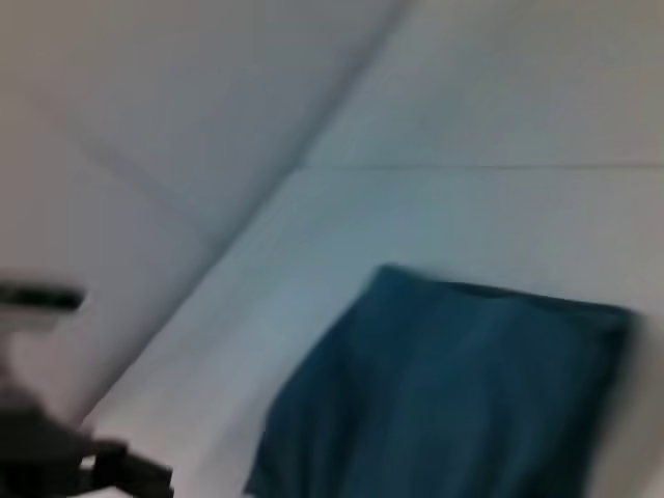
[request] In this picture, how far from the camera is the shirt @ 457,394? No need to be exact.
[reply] I'd say 45 centimetres.
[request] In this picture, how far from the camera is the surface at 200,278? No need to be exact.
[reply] I'd say 90 centimetres.
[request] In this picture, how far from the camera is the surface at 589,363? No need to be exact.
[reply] I'd say 39 centimetres.
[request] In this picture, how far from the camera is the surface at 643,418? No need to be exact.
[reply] I'd say 35 centimetres.
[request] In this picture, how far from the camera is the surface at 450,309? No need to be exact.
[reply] I'd say 51 centimetres.
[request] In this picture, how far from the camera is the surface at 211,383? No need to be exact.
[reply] I'd say 68 centimetres.
